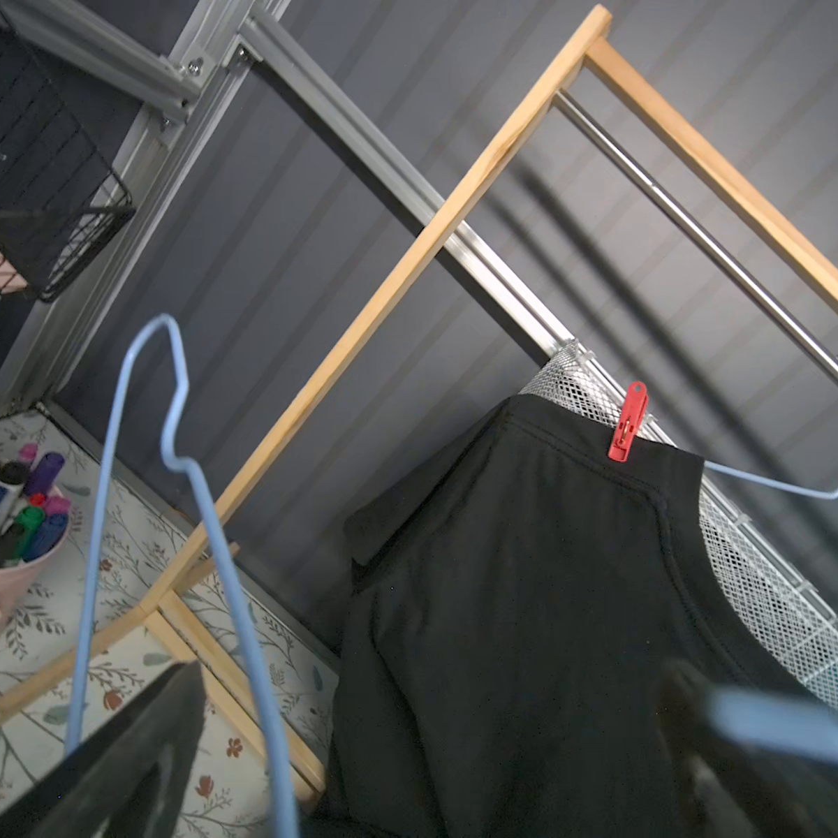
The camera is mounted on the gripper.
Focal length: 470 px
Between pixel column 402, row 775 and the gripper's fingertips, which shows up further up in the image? the gripper's fingertips
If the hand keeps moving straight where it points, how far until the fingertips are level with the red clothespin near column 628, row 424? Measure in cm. roughly 23.7 centimeters
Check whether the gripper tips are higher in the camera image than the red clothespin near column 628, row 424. no
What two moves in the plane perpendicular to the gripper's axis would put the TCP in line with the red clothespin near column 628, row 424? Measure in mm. right: 146 millimeters / down: 69 millimeters
